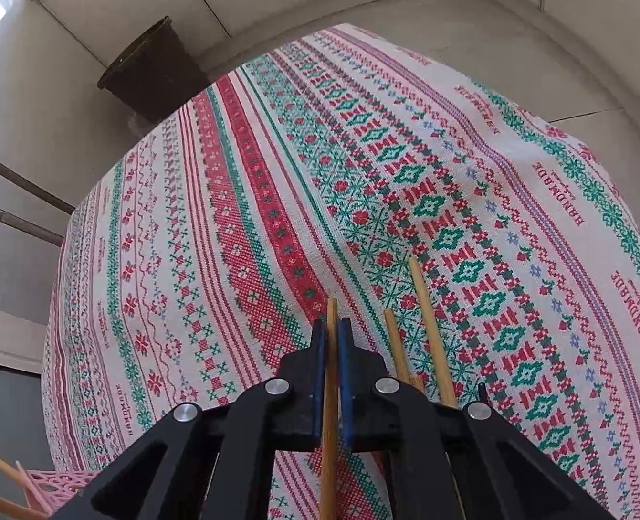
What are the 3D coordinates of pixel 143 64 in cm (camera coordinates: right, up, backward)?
(-42.5, 46.0, -48.8)

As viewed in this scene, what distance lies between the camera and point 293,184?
0.16 meters

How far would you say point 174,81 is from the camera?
0.58 m

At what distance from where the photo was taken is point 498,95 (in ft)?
0.49

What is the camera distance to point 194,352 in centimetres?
15.2

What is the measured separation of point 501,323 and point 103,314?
26.9 cm

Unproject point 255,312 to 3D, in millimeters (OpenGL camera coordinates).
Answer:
(-33, -26, -145)

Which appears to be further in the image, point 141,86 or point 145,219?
point 141,86

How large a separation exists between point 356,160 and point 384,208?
0.03m

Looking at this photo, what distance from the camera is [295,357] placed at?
3.54 inches

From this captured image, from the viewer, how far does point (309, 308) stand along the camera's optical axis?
13.8 cm

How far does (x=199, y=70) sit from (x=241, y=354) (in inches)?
32.27

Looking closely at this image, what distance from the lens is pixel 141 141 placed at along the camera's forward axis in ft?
0.85

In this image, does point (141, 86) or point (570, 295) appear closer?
point (570, 295)

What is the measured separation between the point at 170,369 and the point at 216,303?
0.06 metres

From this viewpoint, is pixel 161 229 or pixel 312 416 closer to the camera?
pixel 312 416

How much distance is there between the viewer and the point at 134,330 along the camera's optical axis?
0.568 feet

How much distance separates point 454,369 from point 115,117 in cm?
101.1

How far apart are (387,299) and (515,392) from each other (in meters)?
0.07

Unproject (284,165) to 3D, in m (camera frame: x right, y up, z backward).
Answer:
(-0.021, 0.055, -0.166)

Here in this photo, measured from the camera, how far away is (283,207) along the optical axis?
15.5 centimetres

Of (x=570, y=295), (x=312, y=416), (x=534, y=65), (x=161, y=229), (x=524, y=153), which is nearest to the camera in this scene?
(x=312, y=416)

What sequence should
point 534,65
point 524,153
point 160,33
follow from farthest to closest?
point 160,33
point 534,65
point 524,153
